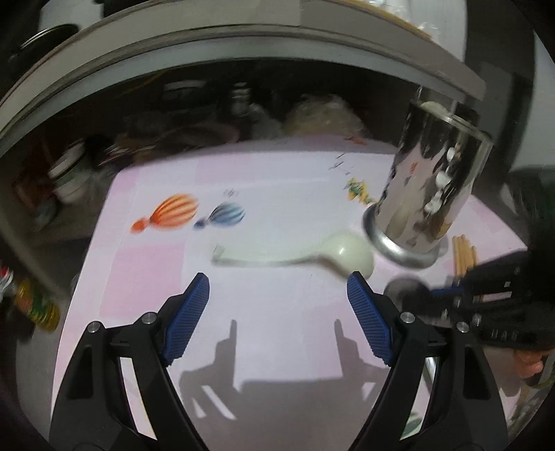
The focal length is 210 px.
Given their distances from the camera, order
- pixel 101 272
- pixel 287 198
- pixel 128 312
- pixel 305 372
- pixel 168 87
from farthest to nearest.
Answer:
1. pixel 168 87
2. pixel 287 198
3. pixel 101 272
4. pixel 128 312
5. pixel 305 372

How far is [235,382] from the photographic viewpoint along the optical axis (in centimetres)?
12.6

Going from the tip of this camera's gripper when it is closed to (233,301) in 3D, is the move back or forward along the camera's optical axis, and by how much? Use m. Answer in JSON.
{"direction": "forward", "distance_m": 0.050}

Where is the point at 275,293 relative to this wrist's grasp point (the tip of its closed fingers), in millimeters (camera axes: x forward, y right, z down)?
(59, -3, 32)

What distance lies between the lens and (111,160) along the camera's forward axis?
40.1 cm

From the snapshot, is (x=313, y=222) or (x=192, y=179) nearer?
(x=313, y=222)

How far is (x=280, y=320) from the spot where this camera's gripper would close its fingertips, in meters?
0.06

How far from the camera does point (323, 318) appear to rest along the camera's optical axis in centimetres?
17.1

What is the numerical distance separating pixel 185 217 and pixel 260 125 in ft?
1.34

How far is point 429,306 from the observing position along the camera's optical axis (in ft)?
0.41

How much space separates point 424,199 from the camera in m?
0.17

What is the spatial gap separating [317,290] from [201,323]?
11.1 cm

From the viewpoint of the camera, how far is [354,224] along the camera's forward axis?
26.1 cm

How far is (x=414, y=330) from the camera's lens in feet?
0.20

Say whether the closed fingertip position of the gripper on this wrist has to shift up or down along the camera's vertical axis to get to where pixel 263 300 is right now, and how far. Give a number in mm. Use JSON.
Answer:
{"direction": "down", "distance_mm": 38}

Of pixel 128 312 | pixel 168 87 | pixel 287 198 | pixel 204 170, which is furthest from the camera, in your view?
pixel 168 87

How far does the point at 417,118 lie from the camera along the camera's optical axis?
15.2cm

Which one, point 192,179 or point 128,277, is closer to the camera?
point 128,277

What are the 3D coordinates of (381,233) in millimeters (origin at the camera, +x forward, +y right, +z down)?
(238, 125, 16)

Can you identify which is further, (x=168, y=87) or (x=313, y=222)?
(x=168, y=87)

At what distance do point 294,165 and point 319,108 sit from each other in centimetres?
21.3

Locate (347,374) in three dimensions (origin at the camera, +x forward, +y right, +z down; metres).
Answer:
(0.131, 0.055, 0.123)

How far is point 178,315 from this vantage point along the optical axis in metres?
0.08

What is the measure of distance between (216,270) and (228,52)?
315mm

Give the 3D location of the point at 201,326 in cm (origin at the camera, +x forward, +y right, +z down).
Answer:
(15.9, -6.7, 9.1)

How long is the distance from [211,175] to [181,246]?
135mm

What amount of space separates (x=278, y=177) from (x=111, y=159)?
439 mm
